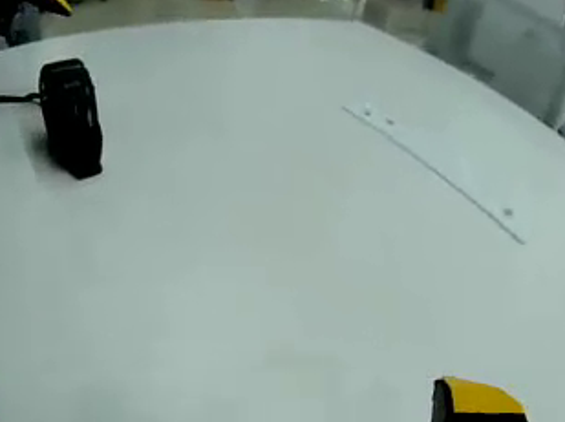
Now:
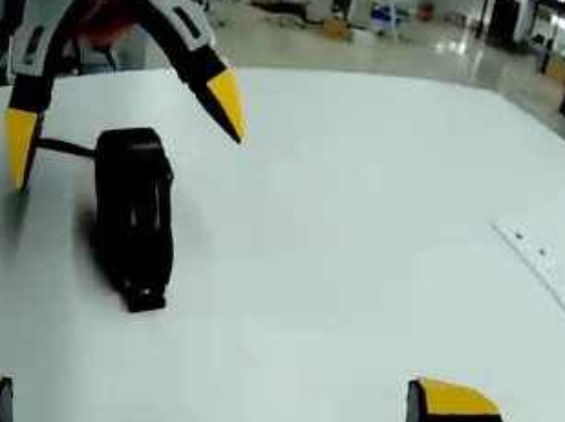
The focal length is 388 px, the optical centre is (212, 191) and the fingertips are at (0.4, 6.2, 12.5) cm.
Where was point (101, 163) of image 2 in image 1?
[45, 89]
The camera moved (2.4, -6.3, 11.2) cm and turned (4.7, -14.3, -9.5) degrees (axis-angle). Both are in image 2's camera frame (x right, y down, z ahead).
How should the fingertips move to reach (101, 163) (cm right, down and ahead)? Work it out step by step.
Same point in image 1: (45, 89)
Lens distortion: too large to triangulate
Depth ≈ 22.6 cm
Right of the camera ≈ -6.6 cm
Down from the camera ≈ -1.7 cm
From the fingertips = (right, down, depth) − fingertips = (-6.6, -1.7, 22.6) − (0.4, 6.2, 12.5) = (-7.0, -7.9, 10.1) cm
Would closing now pinch that exact spot? no
